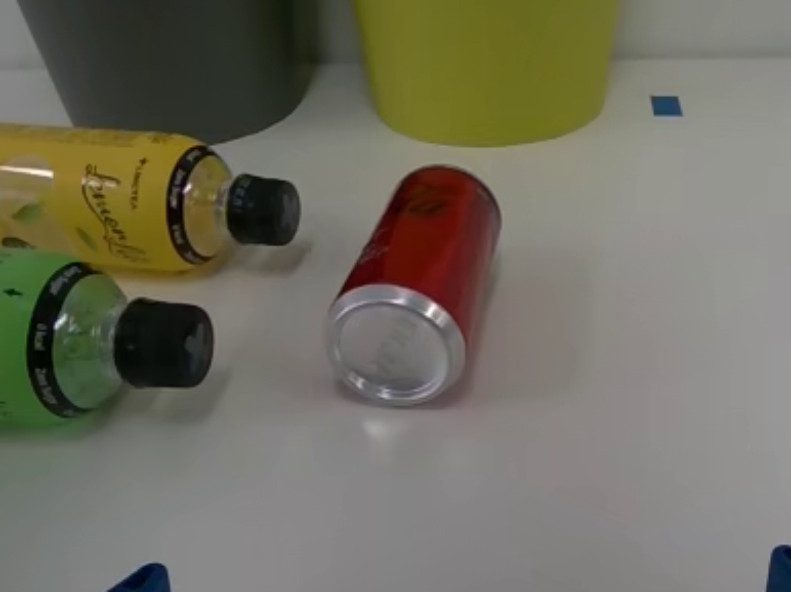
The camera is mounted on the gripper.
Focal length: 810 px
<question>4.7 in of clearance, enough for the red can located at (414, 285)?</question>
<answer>Yes.</answer>
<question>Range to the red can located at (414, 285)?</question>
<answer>10.8 in.</answer>
